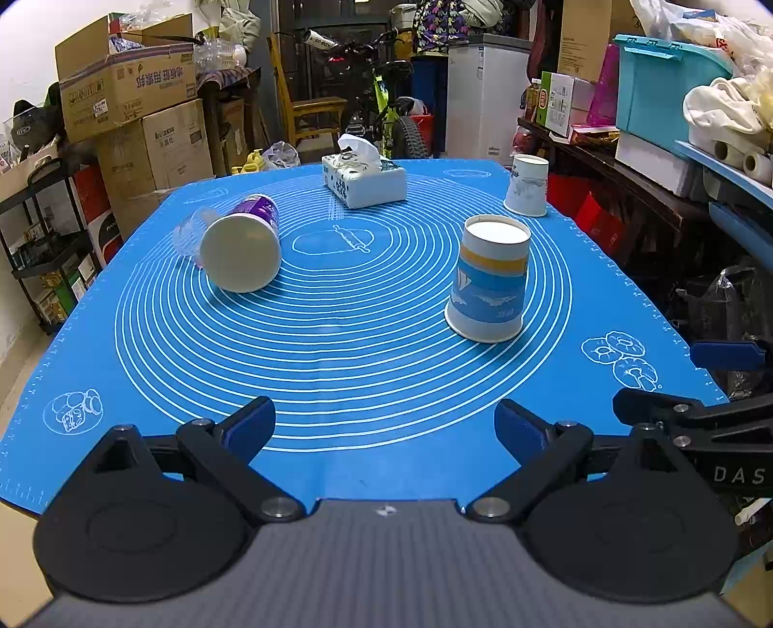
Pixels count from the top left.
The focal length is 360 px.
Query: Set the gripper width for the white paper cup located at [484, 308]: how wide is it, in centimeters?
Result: 5.5
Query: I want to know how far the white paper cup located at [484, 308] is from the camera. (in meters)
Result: 0.265
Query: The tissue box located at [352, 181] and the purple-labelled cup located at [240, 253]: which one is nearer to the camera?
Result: purple-labelled cup
